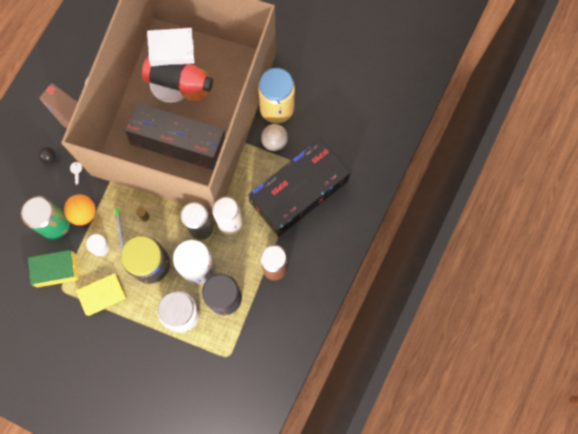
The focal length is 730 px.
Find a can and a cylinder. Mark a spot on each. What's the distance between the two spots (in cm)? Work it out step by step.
Can: at (44, 217), depth ≈ 147.2 cm
Cylinder: at (97, 245), depth ≈ 154.1 cm
Gap in the image plane ≈ 10.7 cm
Depth gap = 154.1 - 147.2 = 6.9 cm
Total distance = √(gap in the image plane² + depth gap²) = √(10.7² + 6.9²) = 12.7 cm
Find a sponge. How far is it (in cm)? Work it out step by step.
Pixel: (101, 294)
Edges: (81, 303), (121, 286)
Size in the image = √((121 - 81)² + (303 - 286)²) = 43 px
Actual size ≈ 8.9 cm
Distance = focal length × actual size / size in the image = 730 × 8.9 / 43 = 151.1 cm
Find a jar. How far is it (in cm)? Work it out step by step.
Pixel: (145, 259)
Edges: (130, 274), (160, 245)
Size in the image = √((160 - 130)² + (274 - 245)²) = 42 px
Actual size ≈ 8.2 cm
Distance = focal length × actual size / size in the image = 730 × 8.2 / 42 = 142.5 cm
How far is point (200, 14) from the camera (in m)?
1.60
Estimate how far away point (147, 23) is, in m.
1.67
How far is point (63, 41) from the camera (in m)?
1.69
